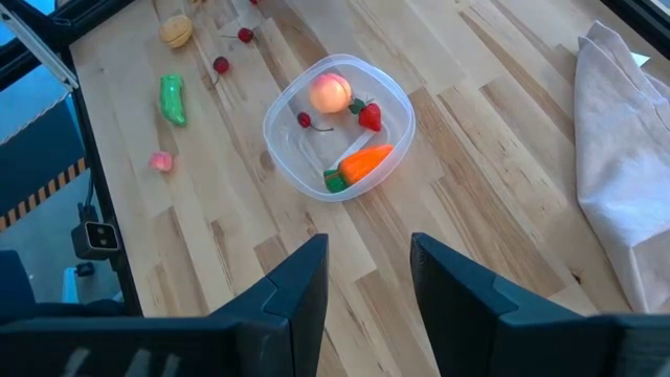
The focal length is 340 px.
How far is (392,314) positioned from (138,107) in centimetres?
51.1

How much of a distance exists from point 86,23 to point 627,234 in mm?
887

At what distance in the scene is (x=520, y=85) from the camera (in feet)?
1.392

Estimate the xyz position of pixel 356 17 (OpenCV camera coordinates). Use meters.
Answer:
(0.024, -0.258, 0.503)

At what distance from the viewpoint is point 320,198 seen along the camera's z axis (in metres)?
0.431

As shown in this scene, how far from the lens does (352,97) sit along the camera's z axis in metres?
0.472

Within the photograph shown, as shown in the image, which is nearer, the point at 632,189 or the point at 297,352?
the point at 297,352

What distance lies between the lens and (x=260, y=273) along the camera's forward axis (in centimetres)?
43.7

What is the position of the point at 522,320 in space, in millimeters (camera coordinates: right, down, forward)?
(30, 22, 55)

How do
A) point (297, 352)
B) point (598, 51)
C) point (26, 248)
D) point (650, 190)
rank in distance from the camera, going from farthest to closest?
point (26, 248)
point (598, 51)
point (650, 190)
point (297, 352)

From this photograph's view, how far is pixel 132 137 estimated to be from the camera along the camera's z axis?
0.543 meters

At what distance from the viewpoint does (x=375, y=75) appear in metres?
0.465

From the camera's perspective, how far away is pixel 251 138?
1.610 ft

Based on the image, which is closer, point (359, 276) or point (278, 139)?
point (359, 276)

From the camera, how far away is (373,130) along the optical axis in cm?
44.0

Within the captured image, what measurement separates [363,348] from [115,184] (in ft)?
1.466

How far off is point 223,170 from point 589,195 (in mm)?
456

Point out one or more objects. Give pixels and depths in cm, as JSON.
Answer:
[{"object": "carrot", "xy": [365, 161], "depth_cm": 41.6}]
